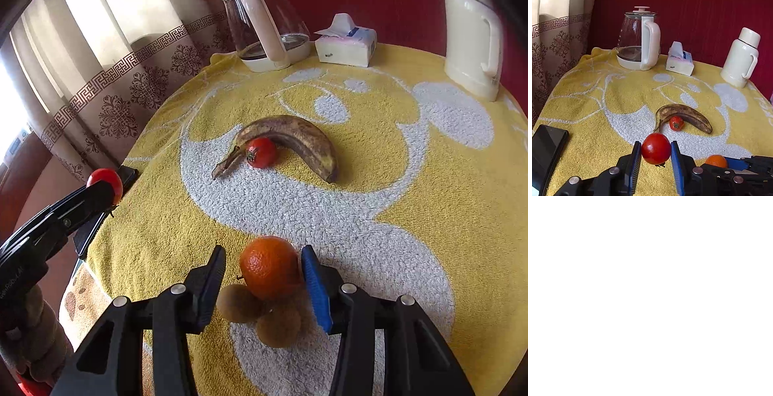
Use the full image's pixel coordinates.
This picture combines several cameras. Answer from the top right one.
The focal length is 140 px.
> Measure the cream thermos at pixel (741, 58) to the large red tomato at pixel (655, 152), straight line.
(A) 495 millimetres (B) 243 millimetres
A
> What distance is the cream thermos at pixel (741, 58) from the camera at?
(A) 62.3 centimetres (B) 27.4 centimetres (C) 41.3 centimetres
C
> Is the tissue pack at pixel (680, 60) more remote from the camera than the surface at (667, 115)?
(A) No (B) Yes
B
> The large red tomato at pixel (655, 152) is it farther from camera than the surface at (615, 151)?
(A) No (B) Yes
A
